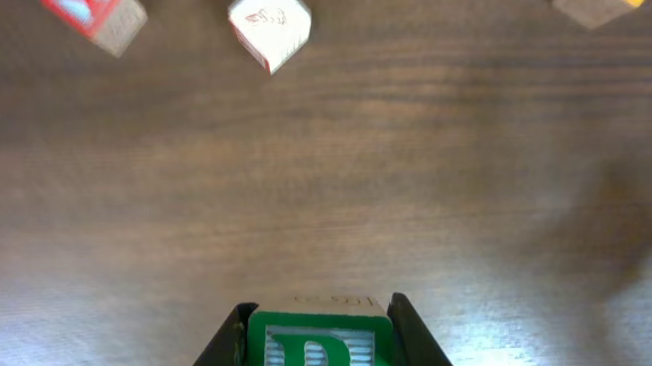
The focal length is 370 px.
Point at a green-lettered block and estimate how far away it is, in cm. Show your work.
Location: (321, 335)
Endpoints: (248, 346), (391, 346)
Size in pixels = 391 − 248 = 143 px
Real size ≈ 2.9 cm
Depth = focal length × real size ÷ size in pixels = 370 × 2.9 ÷ 143 = 7.5 cm
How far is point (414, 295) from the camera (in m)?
0.228
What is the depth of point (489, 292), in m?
0.231
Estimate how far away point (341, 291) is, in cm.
22.5
